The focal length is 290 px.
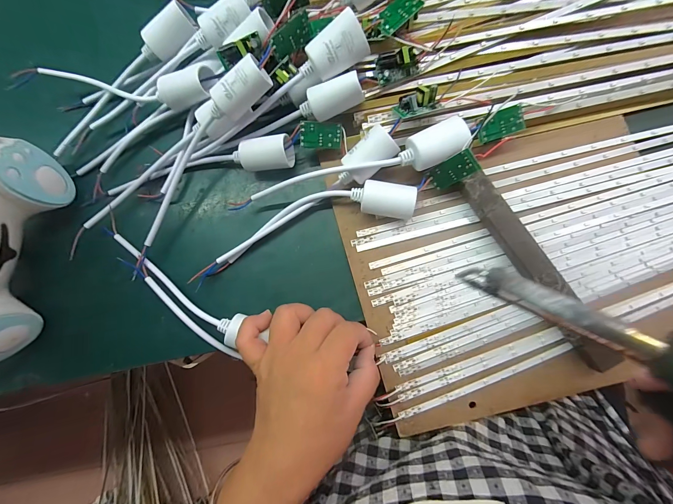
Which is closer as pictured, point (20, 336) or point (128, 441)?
point (20, 336)

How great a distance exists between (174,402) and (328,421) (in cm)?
106.4

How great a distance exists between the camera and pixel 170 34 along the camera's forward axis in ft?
0.837

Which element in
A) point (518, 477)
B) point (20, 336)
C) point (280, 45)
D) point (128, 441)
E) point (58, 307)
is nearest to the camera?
point (518, 477)

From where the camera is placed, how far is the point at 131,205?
11.01 inches

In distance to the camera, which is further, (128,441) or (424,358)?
(128,441)

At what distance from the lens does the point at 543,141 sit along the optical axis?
0.257m

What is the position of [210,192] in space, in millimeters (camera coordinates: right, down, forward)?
(-122, -58, 283)

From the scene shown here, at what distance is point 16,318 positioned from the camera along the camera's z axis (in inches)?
10.01

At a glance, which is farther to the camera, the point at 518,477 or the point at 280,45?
the point at 280,45

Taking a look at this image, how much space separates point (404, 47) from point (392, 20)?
0.072 feet

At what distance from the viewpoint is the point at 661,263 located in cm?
24.0

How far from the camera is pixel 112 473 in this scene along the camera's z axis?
98.0 centimetres

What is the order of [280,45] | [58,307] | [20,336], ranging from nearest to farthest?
[280,45] < [20,336] < [58,307]

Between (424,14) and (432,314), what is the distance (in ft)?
0.828

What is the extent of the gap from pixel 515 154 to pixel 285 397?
275 mm

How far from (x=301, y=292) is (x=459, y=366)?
14.9cm

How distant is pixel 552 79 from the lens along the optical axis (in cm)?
24.2

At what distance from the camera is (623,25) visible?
230mm

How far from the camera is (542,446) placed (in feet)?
0.767

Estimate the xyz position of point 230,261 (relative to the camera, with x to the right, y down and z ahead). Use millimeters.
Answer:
(-98, 9, 270)

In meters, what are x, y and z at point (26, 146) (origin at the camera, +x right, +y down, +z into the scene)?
(-0.266, -0.091, 0.250)

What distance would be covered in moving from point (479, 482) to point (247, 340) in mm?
179
